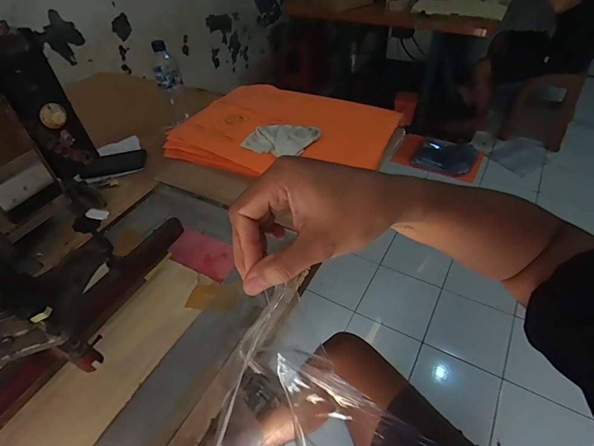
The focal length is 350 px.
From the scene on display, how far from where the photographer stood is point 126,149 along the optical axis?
0.937 metres

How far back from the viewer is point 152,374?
0.533 m

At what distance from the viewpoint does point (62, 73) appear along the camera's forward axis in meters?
1.681

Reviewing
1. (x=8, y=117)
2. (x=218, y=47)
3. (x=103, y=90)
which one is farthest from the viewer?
(x=218, y=47)

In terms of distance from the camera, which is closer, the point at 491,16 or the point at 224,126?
the point at 224,126

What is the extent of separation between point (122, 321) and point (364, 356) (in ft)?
1.597

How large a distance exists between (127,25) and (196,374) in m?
2.009

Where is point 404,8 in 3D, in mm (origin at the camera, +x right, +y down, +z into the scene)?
(632, -1260, 2073)

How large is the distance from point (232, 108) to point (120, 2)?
135.0 cm

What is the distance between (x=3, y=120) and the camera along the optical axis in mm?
569

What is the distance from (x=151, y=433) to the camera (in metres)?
0.482

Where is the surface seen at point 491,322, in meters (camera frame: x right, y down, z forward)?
(0.778, 0.399, 1.416)

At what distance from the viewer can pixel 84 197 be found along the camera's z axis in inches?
32.25

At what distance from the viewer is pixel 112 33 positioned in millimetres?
1818

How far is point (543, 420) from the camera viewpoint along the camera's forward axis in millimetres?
1220

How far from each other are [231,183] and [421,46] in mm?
2248

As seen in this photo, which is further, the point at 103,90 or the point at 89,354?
the point at 103,90

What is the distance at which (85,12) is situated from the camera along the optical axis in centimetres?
169.7

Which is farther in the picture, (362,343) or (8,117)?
(362,343)

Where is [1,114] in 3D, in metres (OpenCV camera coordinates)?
(-0.470, -0.172, 0.563)

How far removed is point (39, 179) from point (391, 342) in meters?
1.401

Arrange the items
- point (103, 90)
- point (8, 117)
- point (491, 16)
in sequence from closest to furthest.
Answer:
point (8, 117) < point (103, 90) < point (491, 16)

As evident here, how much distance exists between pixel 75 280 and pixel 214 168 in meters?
0.437
